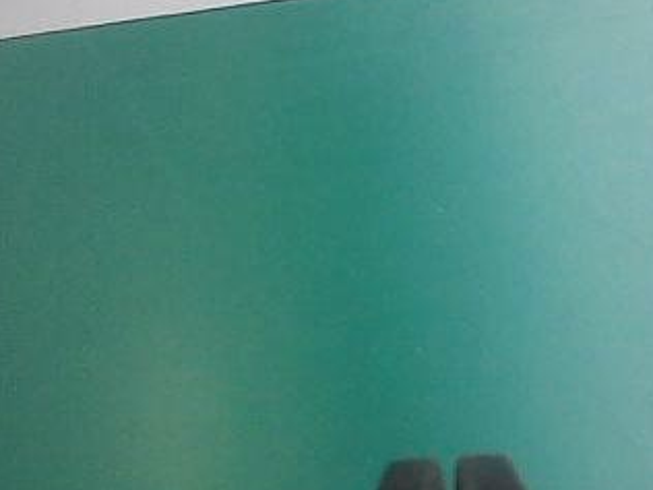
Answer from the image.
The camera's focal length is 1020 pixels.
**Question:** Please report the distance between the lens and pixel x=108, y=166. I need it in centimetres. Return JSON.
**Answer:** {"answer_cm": 47.8}

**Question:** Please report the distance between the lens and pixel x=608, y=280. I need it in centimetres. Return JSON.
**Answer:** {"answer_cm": 38.1}

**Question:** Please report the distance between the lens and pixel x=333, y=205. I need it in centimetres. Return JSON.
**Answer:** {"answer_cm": 43.4}

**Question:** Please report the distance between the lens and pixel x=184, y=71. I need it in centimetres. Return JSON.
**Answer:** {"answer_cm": 50.0}

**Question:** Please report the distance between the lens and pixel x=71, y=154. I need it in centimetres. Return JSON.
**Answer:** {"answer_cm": 48.8}

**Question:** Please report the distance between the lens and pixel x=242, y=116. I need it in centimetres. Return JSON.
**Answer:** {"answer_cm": 47.5}

